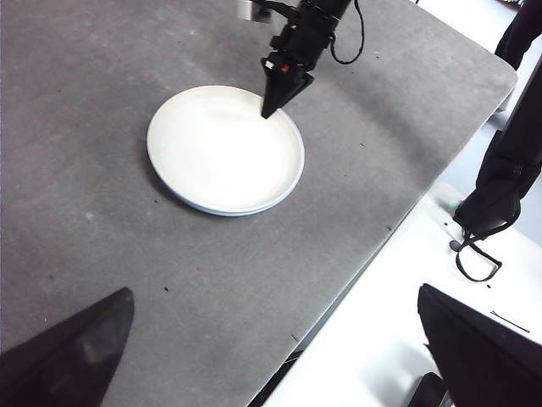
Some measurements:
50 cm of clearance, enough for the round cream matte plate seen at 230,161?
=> Yes
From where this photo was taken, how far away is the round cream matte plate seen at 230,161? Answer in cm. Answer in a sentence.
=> The round cream matte plate seen at 230,161 sits about 55.0 cm away.
